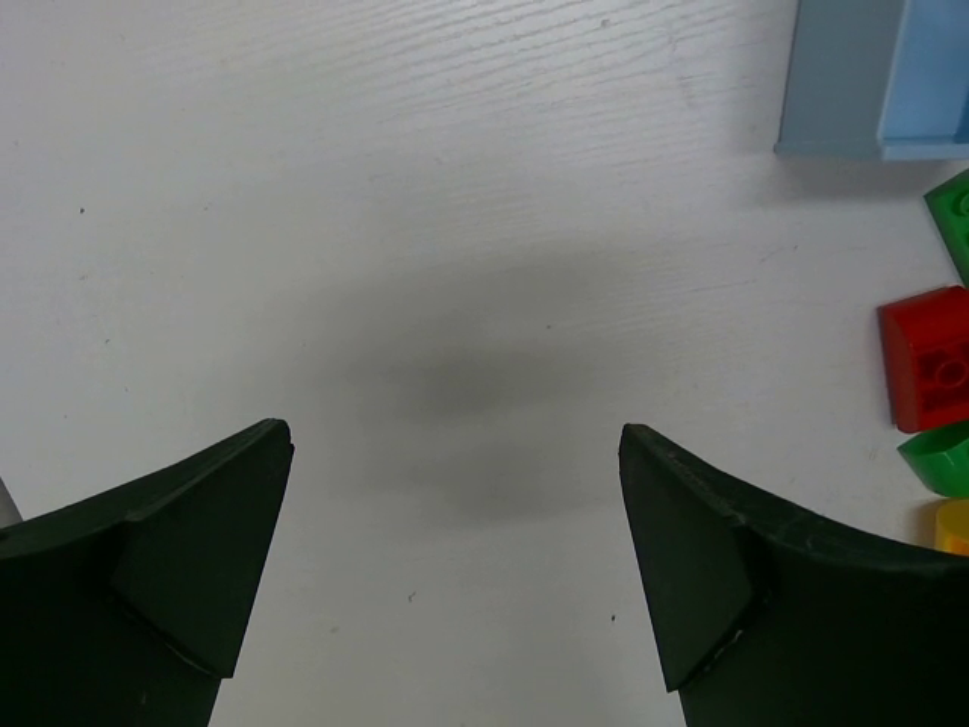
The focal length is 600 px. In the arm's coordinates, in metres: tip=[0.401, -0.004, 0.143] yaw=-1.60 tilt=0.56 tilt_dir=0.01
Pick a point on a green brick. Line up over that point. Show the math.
Green brick: pixel (947, 200)
Going straight down, the gripper lands at: (471, 315)
Error right in the picture ≈ 0.194 m
Error up in the picture ≈ 0.052 m
Picture right, in the arm's axes = (cos(yaw), sin(yaw)) = (cos(-1.60), sin(-1.60)) = (-0.029, -1.000)
Picture up, in the arm's axes = (-sin(yaw), cos(yaw)) = (1.000, -0.029)
Move = error right × picture right + error up × picture up = 0.194 × (-0.029, -1.000) + 0.052 × (1.000, -0.029) = (0.046, -0.196) m
Target = tip + move = (0.401, -0.004) + (0.046, -0.196) = (0.447, -0.200) m
Distance to move = √(0.046² + (-0.196)²) = 0.201 m
Lined up before moving (within 0.02 m)? 0.201 ≥ 0.02, so no
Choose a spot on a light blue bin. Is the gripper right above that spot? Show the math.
Light blue bin: pixel (880, 67)
Going straight down, the gripper lands at: (471, 315)
Error right in the picture ≈ 0.123 m
Error up in the picture ≈ 0.092 m
Picture right, in the arm's axes = (cos(yaw), sin(yaw)) = (cos(-1.60), sin(-1.60)) = (-0.029, -1.000)
Picture up, in the arm's axes = (-sin(yaw), cos(yaw)) = (1.000, -0.029)
Move = error right × picture right + error up × picture up = 0.123 × (-0.029, -1.000) + 0.092 × (1.000, -0.029) = (0.088, -0.126) m
Target = tip + move = (0.401, -0.004) + (0.088, -0.126) = (0.489, -0.130) m
Distance to move = √(0.088² + (-0.126)²) = 0.154 m
Lined up (within 0.02 m)? 0.154 ≥ 0.02, so no
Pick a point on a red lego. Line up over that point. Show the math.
Red lego: pixel (924, 326)
Going straight down, the gripper lands at: (471, 315)
Error right in the picture ≈ 0.191 m
Error up in the picture ≈ 0.002 m
Picture right, in the arm's axes = (cos(yaw), sin(yaw)) = (cos(-1.60), sin(-1.60)) = (-0.029, -1.000)
Picture up, in the arm's axes = (-sin(yaw), cos(yaw)) = (1.000, -0.029)
Move = error right × picture right + error up × picture up = 0.191 × (-0.029, -1.000) + 0.002 × (1.000, -0.029) = (-0.004, -0.191) m
Target = tip + move = (0.401, -0.004) + (-0.004, -0.191) = (0.397, -0.195) m
Distance to move = √((-0.004)² + (-0.191)²) = 0.191 m
Lined up before moving (within 0.02 m)? 0.191 ≥ 0.02, so no
